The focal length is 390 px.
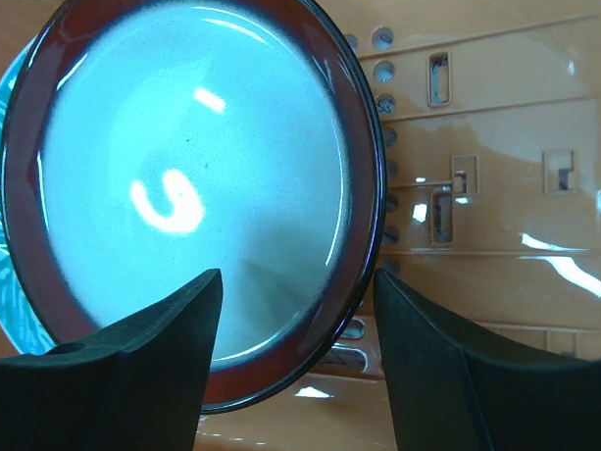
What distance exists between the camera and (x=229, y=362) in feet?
0.559

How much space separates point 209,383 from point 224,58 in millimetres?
141

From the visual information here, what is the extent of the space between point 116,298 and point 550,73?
0.223 meters

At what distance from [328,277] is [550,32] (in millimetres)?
135

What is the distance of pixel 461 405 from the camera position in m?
0.068

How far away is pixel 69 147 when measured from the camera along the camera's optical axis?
0.197 meters

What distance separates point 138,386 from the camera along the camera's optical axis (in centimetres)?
7.4

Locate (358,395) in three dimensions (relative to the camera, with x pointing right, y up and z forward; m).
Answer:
(0.029, -0.084, 0.190)

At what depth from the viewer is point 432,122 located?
0.175m

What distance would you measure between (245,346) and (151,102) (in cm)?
12.0

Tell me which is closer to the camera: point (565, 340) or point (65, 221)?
point (565, 340)

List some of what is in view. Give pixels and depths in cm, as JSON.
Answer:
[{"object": "teal floral plate", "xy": [1, 284], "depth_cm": 21.6}]

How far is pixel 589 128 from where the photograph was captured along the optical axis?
153 millimetres

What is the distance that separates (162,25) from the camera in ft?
0.568

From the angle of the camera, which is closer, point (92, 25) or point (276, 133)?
point (276, 133)

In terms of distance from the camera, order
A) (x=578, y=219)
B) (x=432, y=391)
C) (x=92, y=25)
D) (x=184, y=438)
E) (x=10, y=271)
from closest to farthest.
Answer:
(x=432, y=391) < (x=184, y=438) < (x=578, y=219) < (x=92, y=25) < (x=10, y=271)

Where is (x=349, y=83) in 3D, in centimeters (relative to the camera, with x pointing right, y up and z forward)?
(1.8, 5.2, 14.1)

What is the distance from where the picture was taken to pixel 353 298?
141 millimetres
